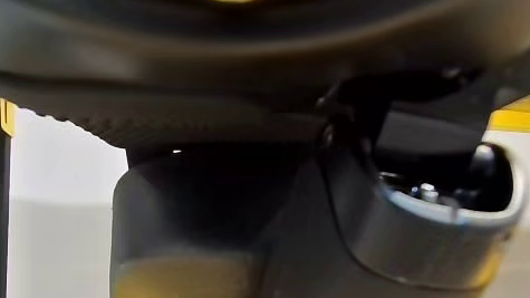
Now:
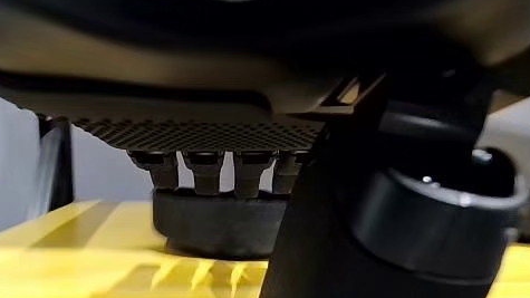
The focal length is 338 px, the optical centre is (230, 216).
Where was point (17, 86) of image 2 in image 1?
on the gripper
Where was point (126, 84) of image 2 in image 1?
on the gripper
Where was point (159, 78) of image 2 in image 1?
on the gripper
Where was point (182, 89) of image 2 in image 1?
on the gripper
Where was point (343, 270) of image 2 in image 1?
on the gripper
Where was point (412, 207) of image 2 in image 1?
on the gripper
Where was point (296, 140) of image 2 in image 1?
on the gripper
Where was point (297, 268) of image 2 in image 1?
on the gripper
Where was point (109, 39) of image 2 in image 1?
on the gripper
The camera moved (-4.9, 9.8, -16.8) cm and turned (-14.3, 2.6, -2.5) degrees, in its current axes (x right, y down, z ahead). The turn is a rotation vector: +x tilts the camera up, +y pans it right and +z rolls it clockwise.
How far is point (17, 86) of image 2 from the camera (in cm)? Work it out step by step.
Match in image 1: it moves with the camera, so can't triangulate
Estimated depth ≈ 5.8 cm
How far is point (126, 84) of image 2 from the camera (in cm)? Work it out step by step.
Match in image 1: it moves with the camera, so can't triangulate
Estimated depth ≈ 5.9 cm
